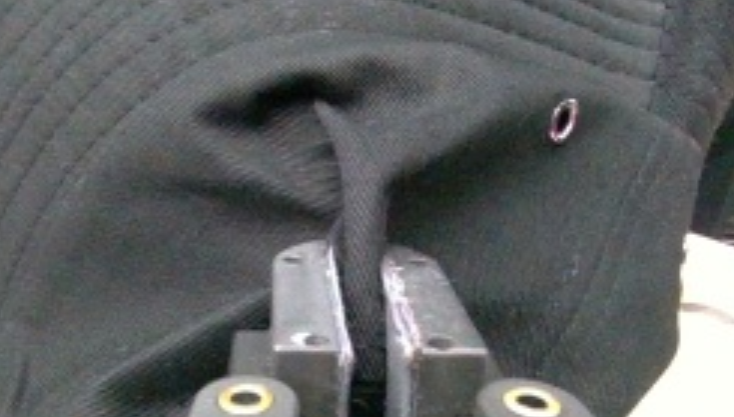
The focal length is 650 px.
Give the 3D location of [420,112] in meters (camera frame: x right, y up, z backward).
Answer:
(0.008, 0.015, -0.107)

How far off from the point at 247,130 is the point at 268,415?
5.2cm

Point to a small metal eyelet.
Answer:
(561, 115)

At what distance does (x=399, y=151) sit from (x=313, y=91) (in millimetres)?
17

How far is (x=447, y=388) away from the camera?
7.6 cm

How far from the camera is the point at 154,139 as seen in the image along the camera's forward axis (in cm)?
10.2

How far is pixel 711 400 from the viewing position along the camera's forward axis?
35.6 centimetres

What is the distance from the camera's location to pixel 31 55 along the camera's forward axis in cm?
11.9

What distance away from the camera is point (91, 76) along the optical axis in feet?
0.36

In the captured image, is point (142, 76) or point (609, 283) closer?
point (142, 76)

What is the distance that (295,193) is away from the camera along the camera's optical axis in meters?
0.10

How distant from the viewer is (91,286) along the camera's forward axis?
10.8 cm

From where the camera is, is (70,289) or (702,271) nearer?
(70,289)

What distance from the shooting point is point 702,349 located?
392mm

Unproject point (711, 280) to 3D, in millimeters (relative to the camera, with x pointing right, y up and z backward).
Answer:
(222, -48, -453)

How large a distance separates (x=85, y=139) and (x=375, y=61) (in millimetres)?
51

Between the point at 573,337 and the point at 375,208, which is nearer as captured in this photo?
the point at 375,208

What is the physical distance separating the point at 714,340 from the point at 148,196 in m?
0.39

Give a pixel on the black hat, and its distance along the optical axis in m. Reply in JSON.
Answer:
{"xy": [280, 130], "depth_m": 0.105}
